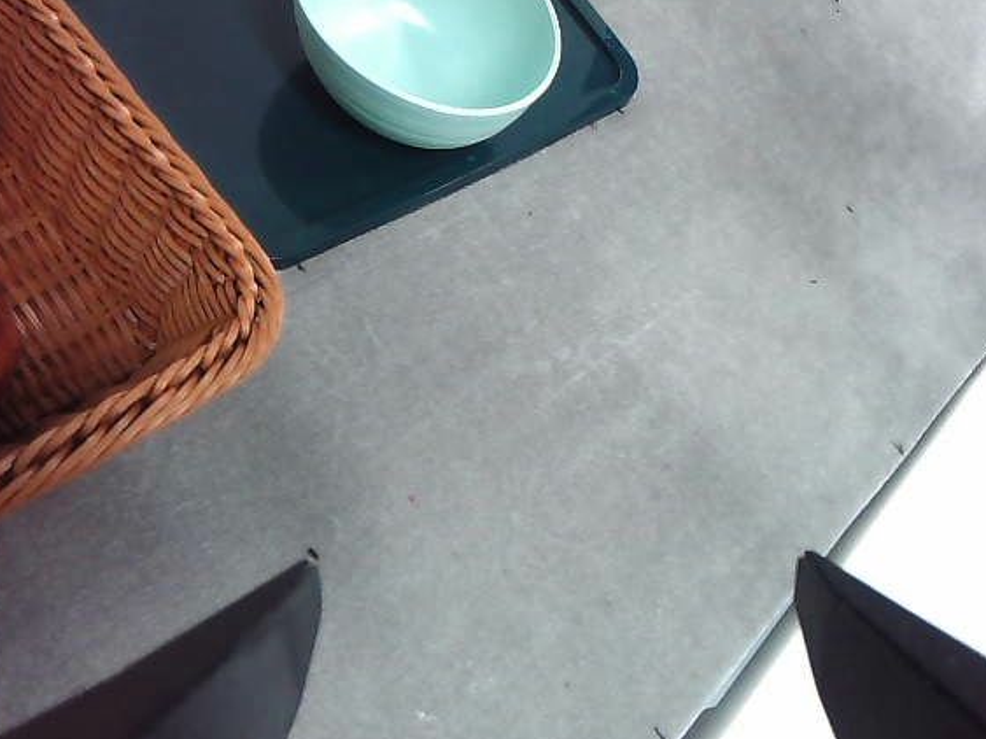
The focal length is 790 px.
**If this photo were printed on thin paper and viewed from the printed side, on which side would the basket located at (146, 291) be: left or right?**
left

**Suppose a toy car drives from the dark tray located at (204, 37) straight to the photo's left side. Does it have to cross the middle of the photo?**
no

